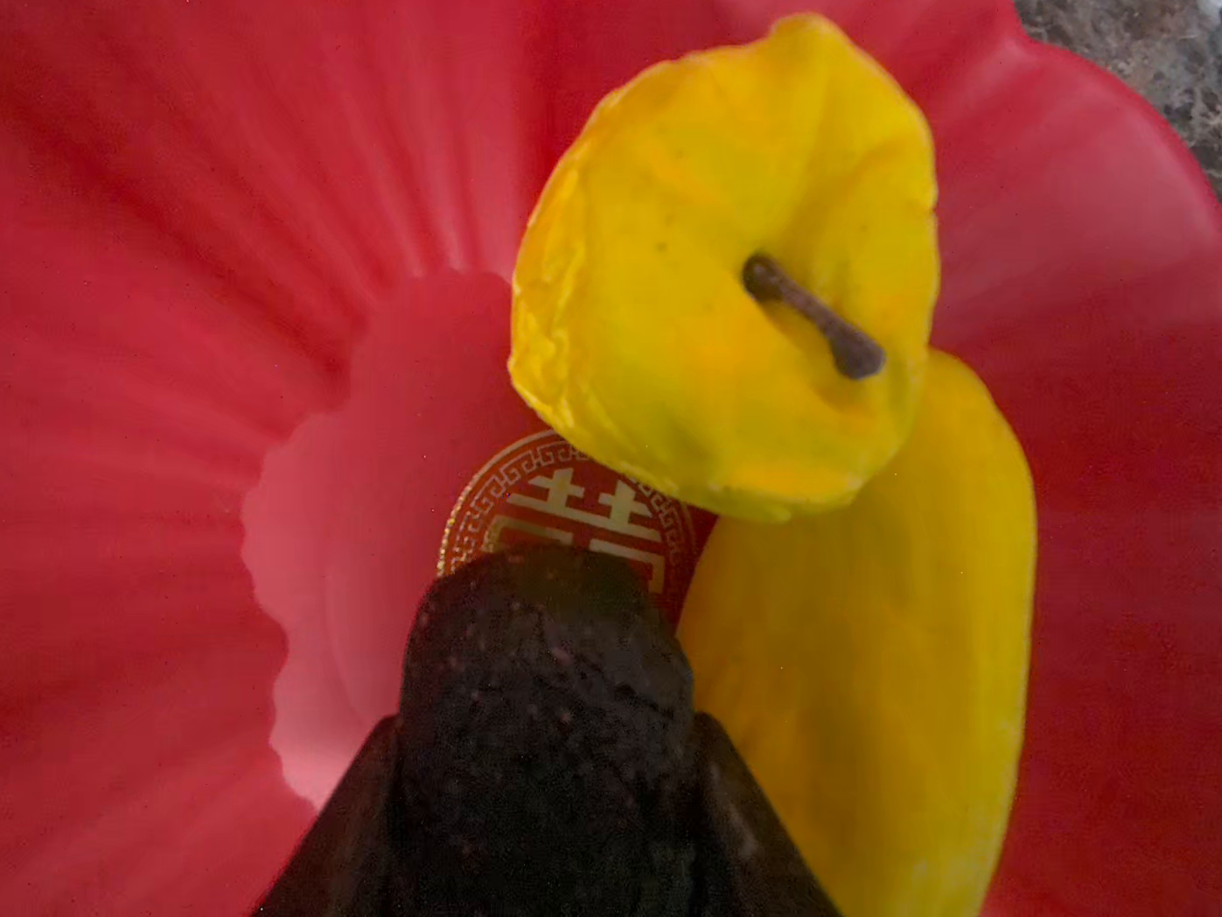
If the photo were flipped vertically, which side would the red scalloped fruit bowl @ 111,404 be on, right or left? left
Would the red scalloped fruit bowl @ 111,404 mostly fit inside a crop of the image's right half? no
